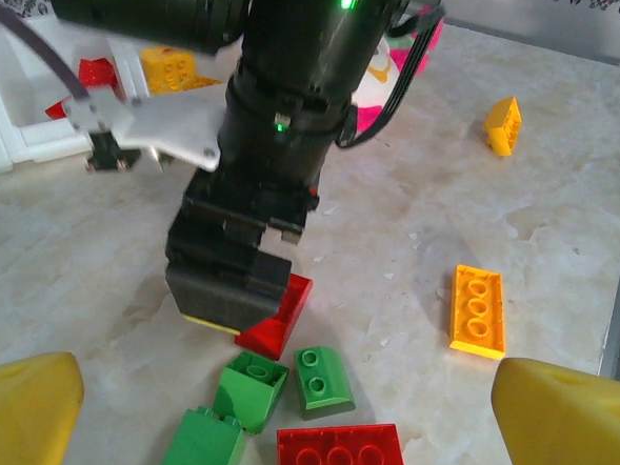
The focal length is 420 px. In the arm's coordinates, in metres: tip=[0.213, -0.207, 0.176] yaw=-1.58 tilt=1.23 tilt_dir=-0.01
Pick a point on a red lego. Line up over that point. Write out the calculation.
Red lego: pixel (366, 449)
Spot straight below the gripper: below the picture
Error right in the picture ≈ 0.043 m
Error up in the picture ≈ 0.025 m
Picture right, in the arm's axes = (cos(yaw), sin(yaw)) = (cos(-1.58), sin(-1.58)) = (-0.009, -1.000)
Picture up, in the arm's axes = (-sin(yaw), cos(yaw)) = (1.000, -0.009)
Move = error right * picture right + error up * picture up = 0.043 * (-0.009, -1.000) + 0.025 * (1.000, -0.009) = (0.025, -0.043) m
New position = tip + move = (0.213, -0.207) + (0.025, -0.043) = (0.238, -0.250) m
Length of the move = sqrt(0.025^2 + (-0.043)^2) = 0.050 m
Lined up to begin with (within 0.02 m)? 0.050 >= 0.02, so no
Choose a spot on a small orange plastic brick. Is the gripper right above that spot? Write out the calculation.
Small orange plastic brick: pixel (476, 327)
Spot straight below the gripper: below the picture
Error right in the picture ≈ 0.127 m
Error up in the picture ≈ 0.103 m
Picture right, in the arm's axes = (cos(yaw), sin(yaw)) = (cos(-1.58), sin(-1.58)) = (-0.009, -1.000)
Picture up, in the arm's axes = (-sin(yaw), cos(yaw)) = (1.000, -0.009)
Move = error right * picture right + error up * picture up = 0.127 * (-0.009, -1.000) + 0.103 * (1.000, -0.009) = (0.102, -0.128) m
New position = tip + move = (0.213, -0.207) + (0.102, -0.128) = (0.315, -0.335) m
Length of the move = sqrt(0.102^2 + (-0.128)^2) = 0.164 m
Lined up (within 0.02 m)? 0.164 >= 0.02, so no
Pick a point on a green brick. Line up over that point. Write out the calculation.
Green brick: pixel (326, 396)
Spot straight below the gripper: below the picture
Error right in the picture ≈ 0.023 m
Error up in the picture ≈ 0.050 m
Picture right, in the arm's axes = (cos(yaw), sin(yaw)) = (cos(-1.58), sin(-1.58)) = (-0.009, -1.000)
Picture up, in the arm's axes = (-sin(yaw), cos(yaw)) = (1.000, -0.009)
Move = error right * picture right + error up * picture up = 0.023 * (-0.009, -1.000) + 0.050 * (1.000, -0.009) = (0.050, -0.023) m
New position = tip + move = (0.213, -0.207) + (0.050, -0.023) = (0.263, -0.230) m
Length of the move = sqrt(0.050^2 + (-0.023)^2) = 0.055 m
Lined up to begin with (within 0.02 m)? 0.055 >= 0.02, so no
